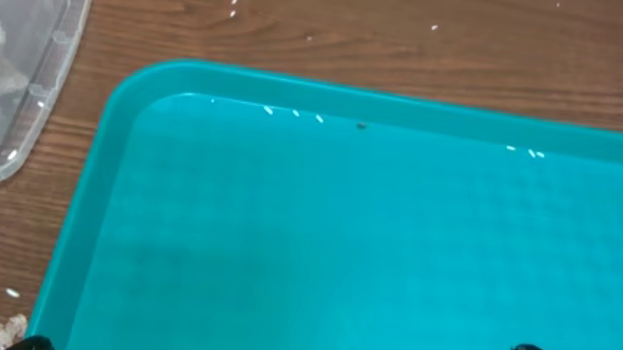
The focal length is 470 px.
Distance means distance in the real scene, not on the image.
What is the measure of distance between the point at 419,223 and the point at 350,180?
0.156ft

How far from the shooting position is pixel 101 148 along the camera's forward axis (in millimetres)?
244

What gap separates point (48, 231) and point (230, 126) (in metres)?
0.118

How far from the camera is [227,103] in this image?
11.70 inches

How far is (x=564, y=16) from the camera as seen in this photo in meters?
0.439

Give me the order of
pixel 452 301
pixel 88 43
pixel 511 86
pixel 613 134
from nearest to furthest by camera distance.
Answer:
pixel 452 301 < pixel 88 43 < pixel 613 134 < pixel 511 86

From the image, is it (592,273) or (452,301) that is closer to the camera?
(452,301)

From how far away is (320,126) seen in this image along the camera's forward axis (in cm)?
30.3

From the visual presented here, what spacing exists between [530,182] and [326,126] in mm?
138

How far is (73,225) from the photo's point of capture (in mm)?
216

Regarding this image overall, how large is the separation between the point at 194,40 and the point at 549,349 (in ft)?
0.946

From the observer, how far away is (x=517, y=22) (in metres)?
0.417

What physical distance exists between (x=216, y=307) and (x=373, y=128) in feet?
0.515

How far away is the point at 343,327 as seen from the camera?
0.231m

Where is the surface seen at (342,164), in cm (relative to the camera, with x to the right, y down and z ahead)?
(1.8, -0.6, 28.9)

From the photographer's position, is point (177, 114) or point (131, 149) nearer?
point (131, 149)

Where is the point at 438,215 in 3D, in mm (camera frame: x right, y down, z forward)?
(75, 25, 282)

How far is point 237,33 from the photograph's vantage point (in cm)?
33.8

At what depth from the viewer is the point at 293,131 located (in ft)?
0.972

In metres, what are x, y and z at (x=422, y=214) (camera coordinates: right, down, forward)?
(0.066, 0.024, 0.281)

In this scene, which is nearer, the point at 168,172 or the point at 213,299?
the point at 213,299

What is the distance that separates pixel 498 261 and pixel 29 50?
29.6 cm

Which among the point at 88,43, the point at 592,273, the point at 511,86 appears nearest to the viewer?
the point at 592,273
